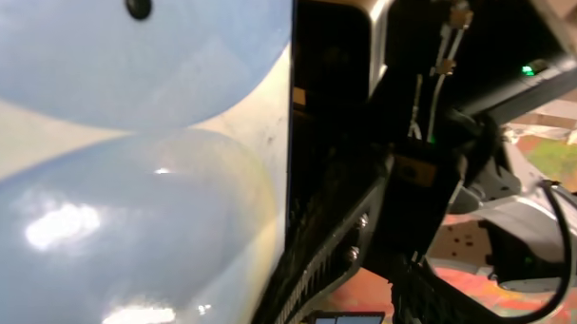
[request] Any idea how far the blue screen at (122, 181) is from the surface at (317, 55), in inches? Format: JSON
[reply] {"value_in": 3.1}
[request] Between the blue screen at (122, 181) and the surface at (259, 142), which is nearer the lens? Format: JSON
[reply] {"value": "blue screen at (122, 181)"}
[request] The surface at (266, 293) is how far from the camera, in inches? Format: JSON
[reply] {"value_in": 4.1}
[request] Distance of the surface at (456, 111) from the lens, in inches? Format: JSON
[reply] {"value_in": 7.0}
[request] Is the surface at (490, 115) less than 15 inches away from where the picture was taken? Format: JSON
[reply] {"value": true}
